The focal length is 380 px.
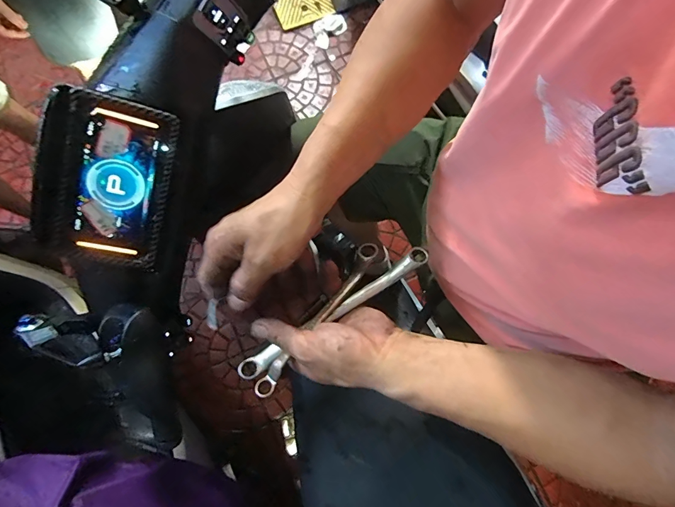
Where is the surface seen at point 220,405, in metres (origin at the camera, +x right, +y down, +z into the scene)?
(-0.368, 0.483, 1.236)

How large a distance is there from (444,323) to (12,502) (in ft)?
2.646

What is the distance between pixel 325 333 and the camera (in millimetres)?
349

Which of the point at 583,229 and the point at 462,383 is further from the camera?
the point at 462,383

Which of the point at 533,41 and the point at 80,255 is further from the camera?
the point at 80,255

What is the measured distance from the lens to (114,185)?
395 mm

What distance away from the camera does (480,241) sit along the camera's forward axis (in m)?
0.338

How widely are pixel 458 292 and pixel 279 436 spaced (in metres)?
1.000

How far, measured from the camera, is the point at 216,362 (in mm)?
1302

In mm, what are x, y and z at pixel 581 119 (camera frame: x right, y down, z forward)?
(135, -74, 205)

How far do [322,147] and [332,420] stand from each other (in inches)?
18.84

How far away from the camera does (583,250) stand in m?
0.216

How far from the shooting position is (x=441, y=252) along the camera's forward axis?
0.434 metres

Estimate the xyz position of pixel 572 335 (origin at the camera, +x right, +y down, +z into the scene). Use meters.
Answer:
(0.171, 0.059, 0.269)

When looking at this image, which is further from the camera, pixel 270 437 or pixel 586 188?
pixel 270 437

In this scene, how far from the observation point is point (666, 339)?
0.189 metres

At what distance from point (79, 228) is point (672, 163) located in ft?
1.528

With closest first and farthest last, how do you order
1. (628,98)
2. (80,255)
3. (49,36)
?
(628,98)
(80,255)
(49,36)

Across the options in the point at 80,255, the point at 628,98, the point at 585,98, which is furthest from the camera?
the point at 80,255

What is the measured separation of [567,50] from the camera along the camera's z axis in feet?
0.651

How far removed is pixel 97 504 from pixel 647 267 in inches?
36.66

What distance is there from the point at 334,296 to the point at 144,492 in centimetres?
73.8

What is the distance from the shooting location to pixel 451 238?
38.9 centimetres
